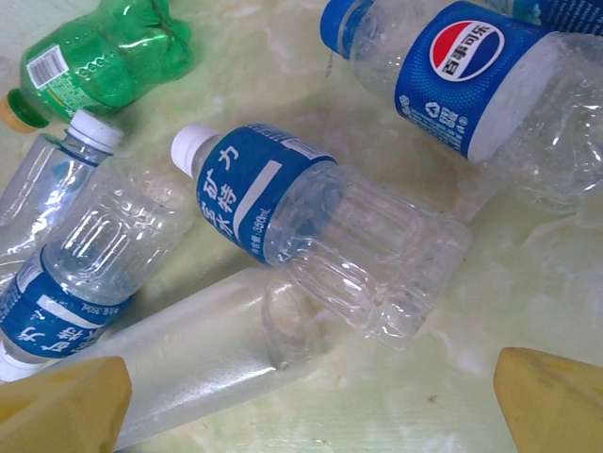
**Question:** I'm trying to figure out which is farther from the gripper's fingertips, the blue-capped bottle at (507, 90) or the green bottle at (104, 58). Which is it?
A) the green bottle
B) the blue-capped bottle
**Answer:** A

**Question:** The blue-labelled bottle at (371, 254) vs. the round logo: which is closer to the gripper fingertips?
A) the blue-labelled bottle
B) the round logo
**Answer:** A

